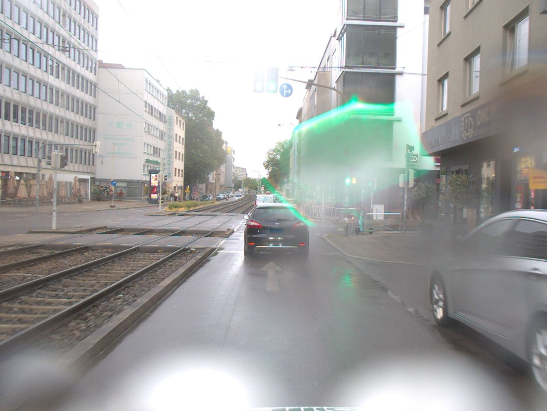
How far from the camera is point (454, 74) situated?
2068cm

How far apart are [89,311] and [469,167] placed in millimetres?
15992

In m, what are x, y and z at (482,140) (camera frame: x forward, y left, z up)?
(17.56, -6.72, 1.99)

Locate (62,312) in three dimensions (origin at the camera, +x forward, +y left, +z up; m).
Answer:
(7.35, 2.78, -1.35)

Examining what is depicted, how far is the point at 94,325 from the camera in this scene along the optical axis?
665 centimetres

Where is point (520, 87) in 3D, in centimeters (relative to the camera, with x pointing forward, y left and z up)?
(1402, -634, 289)

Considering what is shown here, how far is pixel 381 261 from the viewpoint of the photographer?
48.3ft

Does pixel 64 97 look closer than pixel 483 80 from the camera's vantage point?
No

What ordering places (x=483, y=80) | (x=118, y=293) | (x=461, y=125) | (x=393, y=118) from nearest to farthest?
(x=118, y=293)
(x=483, y=80)
(x=461, y=125)
(x=393, y=118)

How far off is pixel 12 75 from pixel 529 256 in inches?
2450

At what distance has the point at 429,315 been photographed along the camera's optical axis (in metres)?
7.53

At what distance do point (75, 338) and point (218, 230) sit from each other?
21688mm

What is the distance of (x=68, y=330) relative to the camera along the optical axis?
6.98m

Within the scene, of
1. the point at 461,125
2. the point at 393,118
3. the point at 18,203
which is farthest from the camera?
the point at 18,203

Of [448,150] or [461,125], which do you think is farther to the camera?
[448,150]

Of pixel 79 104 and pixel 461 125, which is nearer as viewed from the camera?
pixel 461 125

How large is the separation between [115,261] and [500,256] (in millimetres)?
11584

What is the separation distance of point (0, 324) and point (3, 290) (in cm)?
283

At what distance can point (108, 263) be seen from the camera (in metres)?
14.3

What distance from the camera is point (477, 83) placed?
18.6 metres

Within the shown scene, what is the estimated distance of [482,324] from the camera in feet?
19.4

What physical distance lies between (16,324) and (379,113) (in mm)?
36282

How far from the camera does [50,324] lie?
697 centimetres
